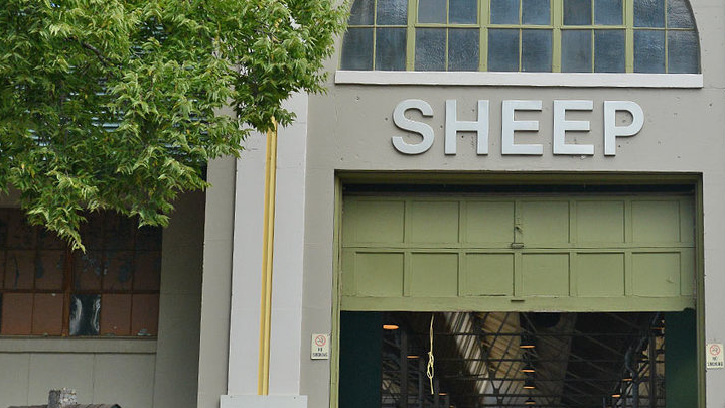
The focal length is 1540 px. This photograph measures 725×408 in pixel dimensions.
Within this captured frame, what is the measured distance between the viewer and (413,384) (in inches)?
1284

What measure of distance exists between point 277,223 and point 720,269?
16.6ft

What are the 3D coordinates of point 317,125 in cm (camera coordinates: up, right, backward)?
(91, -51, -1786)

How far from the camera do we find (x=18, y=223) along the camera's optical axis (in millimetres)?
20066

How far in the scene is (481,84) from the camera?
57.9 ft

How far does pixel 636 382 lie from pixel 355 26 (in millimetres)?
14175

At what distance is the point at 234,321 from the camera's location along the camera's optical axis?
17.5 metres

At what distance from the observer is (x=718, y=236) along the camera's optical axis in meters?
17.3

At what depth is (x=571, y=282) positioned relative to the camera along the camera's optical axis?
58.4 feet

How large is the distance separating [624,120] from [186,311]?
234 inches

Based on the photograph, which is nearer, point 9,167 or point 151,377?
point 9,167

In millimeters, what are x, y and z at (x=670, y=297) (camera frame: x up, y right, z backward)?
(-1087, 3548, -17627)

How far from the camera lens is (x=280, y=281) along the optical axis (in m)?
17.6

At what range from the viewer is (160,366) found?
19343 millimetres

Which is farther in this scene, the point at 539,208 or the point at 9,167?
the point at 539,208

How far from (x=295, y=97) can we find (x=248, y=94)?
3.17 metres

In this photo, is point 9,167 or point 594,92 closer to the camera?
point 9,167

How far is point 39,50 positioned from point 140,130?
44.0 inches

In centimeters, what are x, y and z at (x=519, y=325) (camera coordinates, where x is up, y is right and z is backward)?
(-225, 289, -2841)

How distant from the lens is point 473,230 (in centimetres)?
1802

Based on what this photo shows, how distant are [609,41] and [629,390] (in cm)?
1984
